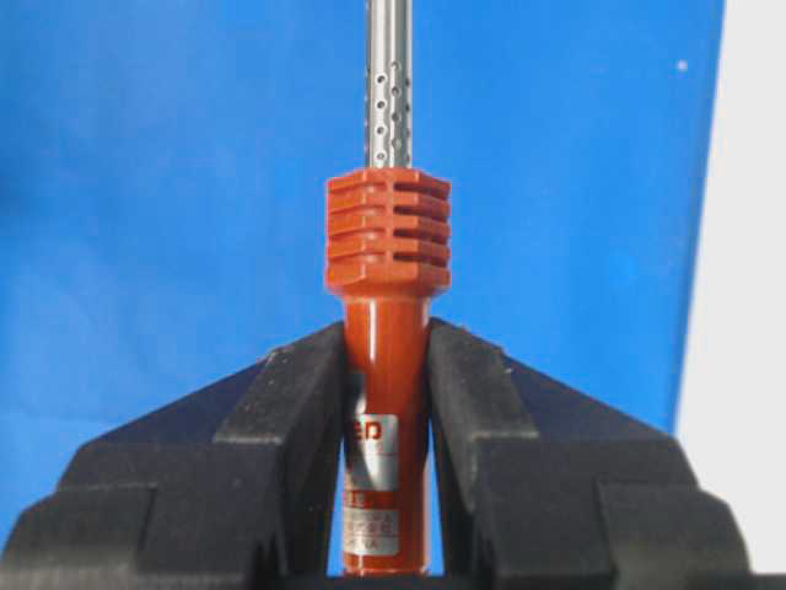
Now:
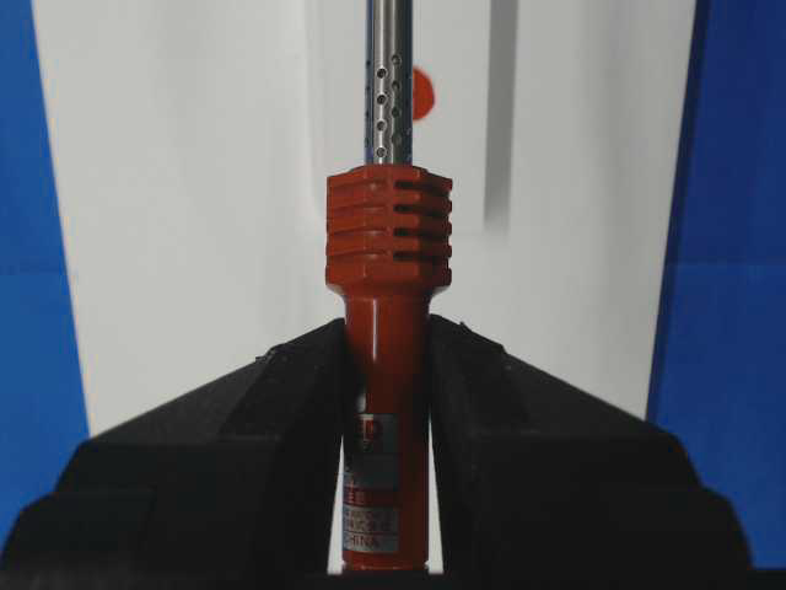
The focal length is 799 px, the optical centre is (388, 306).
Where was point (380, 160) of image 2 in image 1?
moved
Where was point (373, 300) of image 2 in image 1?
moved
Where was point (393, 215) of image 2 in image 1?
moved
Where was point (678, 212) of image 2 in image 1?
out of view
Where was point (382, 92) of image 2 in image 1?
moved
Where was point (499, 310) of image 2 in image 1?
out of view
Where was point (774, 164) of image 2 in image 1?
out of view
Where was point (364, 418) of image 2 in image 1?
moved
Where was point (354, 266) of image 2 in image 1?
moved
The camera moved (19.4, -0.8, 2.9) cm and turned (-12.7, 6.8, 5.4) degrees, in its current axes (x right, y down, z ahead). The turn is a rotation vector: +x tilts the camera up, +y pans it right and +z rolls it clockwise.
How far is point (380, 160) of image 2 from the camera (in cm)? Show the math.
Same point in image 1: it moved, so can't triangulate
Estimated depth ≈ 15.1 cm
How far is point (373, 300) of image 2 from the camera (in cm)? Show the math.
Same point in image 1: it moved, so can't triangulate
Estimated depth ≈ 14.8 cm
